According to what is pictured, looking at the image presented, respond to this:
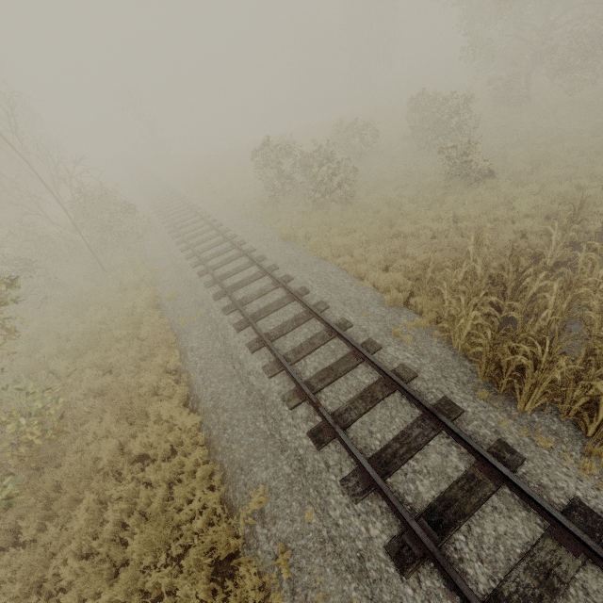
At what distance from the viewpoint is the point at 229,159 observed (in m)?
29.3

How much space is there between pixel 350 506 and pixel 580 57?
26.5 m

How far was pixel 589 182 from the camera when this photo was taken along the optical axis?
10.9m

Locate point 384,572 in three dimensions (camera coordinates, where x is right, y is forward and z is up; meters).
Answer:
(1.11, 4.01, -3.60)

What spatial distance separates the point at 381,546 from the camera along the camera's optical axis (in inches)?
166

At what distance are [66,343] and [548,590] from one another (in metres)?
13.5

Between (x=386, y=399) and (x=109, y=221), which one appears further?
(x=109, y=221)

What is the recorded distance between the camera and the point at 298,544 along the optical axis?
4574mm

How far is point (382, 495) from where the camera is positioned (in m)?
4.63

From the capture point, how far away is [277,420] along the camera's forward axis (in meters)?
6.15

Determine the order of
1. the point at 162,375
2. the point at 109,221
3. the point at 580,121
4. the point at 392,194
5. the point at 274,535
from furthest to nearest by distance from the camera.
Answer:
the point at 580,121 > the point at 109,221 > the point at 392,194 > the point at 162,375 > the point at 274,535

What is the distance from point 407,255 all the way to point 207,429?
27.0 ft

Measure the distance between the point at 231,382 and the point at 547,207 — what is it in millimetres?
11829

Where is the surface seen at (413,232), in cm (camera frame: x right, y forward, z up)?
(419, 1130, 260)

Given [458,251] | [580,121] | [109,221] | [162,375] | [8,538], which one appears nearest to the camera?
[8,538]

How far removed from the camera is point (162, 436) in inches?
272

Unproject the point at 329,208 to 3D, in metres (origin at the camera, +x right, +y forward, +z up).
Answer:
(1.40, 15.13, 4.66)

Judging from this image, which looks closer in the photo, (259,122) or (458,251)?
(458,251)

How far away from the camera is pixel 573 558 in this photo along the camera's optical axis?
3.68 metres

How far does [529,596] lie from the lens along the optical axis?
3.53 meters

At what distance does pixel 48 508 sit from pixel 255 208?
45.8ft

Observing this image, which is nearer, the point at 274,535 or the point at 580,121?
the point at 274,535
